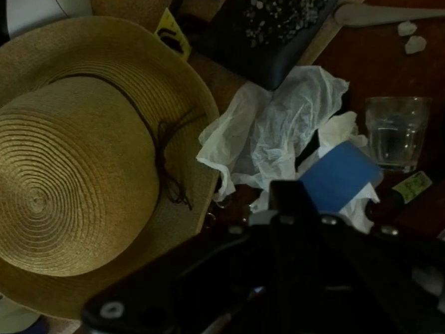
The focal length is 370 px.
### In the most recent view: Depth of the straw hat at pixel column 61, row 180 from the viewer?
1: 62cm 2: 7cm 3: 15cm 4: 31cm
4

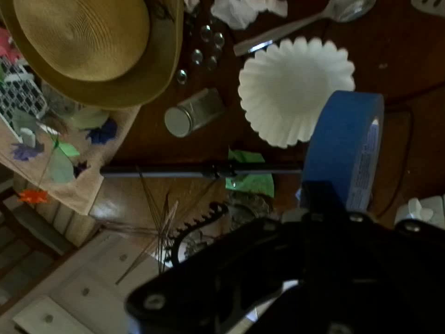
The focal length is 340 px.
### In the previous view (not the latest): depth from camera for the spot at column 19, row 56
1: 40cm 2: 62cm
1

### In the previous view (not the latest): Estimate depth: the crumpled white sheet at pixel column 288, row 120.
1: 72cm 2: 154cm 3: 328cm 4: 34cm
4

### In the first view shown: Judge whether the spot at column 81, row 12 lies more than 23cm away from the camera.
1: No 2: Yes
2

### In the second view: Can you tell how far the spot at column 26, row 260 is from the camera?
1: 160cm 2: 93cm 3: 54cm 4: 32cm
1

